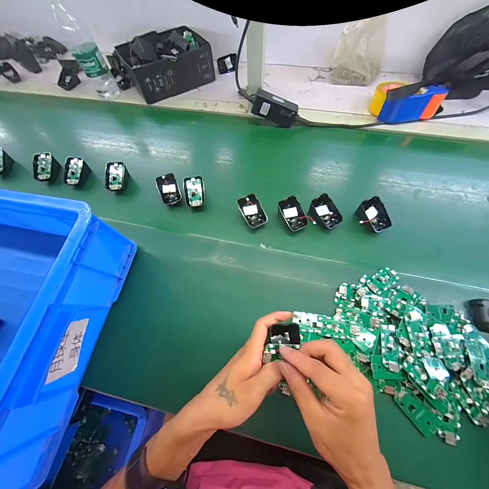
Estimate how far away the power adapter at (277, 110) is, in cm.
54.1
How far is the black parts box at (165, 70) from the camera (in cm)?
65.1
